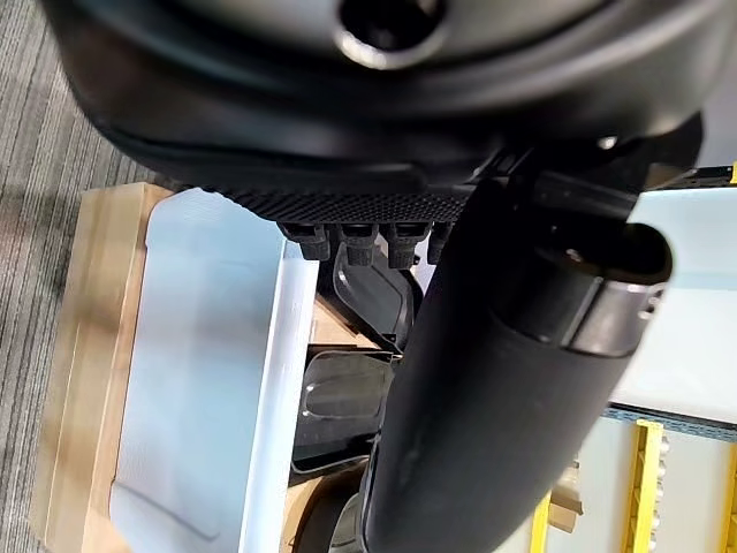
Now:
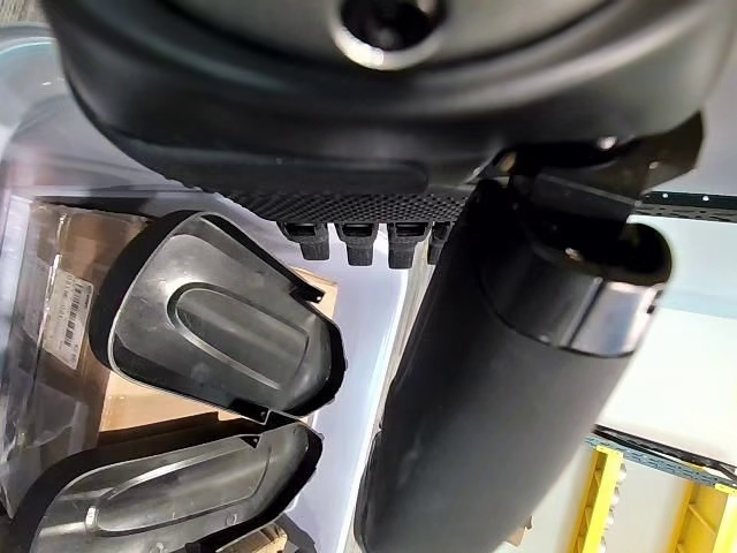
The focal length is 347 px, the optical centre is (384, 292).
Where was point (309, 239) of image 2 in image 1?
on the gripper
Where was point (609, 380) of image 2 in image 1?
on the gripper
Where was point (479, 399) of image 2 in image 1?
on the gripper
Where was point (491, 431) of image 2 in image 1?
on the gripper
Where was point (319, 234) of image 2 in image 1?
on the gripper
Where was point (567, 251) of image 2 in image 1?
on the gripper
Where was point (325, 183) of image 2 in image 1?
on the gripper
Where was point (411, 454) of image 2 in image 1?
on the gripper
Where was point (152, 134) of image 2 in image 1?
on the gripper
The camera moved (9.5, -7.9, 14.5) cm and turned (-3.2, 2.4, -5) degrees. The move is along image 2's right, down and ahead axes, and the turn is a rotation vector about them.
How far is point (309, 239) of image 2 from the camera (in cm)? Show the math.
Match in image 1: it moves with the camera, so can't triangulate
Estimated depth ≈ 15.8 cm
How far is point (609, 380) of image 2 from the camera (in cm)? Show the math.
Match in image 1: it moves with the camera, so can't triangulate
Estimated depth ≈ 6.1 cm
